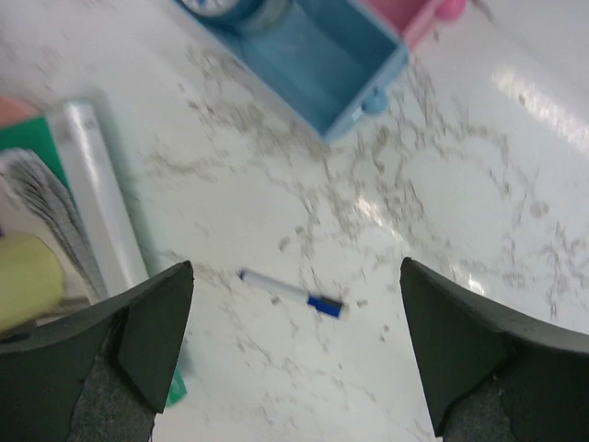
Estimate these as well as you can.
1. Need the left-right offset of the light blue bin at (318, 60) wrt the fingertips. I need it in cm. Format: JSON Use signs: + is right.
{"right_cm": 1.7}
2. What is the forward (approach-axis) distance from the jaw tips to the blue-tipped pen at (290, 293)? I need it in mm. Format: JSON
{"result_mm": 92}
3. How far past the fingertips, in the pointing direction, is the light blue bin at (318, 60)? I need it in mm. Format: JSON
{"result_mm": 202}
